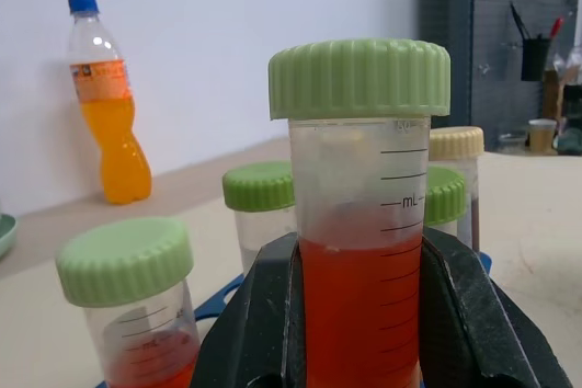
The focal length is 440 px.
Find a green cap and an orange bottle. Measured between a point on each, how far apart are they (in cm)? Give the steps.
Green cap: pixel (128, 261), depth ~ 11.0 cm
Orange bottle: pixel (99, 71), depth ~ 50.0 cm
Offset across the image ~ 26.5 cm
Depth offset = 50.0 - 11.0 = 39.0 cm
Straight-line distance = sqrt(offset across the image**2 + depth offset**2) = sqrt(26.5**2 + 39.0**2) = 47.2 cm
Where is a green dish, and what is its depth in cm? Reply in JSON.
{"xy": [1, 239], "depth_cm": 40.7}
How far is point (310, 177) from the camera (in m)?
0.08
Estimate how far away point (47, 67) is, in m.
0.54
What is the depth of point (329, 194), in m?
0.08
